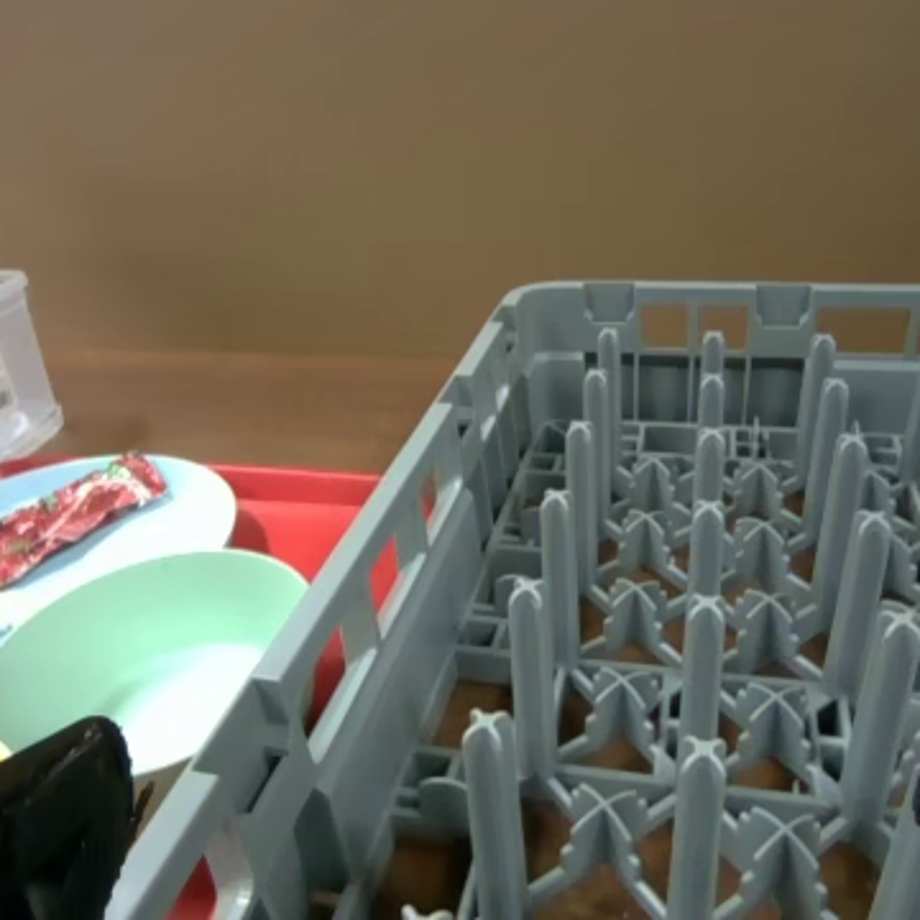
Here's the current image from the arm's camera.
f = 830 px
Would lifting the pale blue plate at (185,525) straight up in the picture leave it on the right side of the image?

No.

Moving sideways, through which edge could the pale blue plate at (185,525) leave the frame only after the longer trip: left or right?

Right.

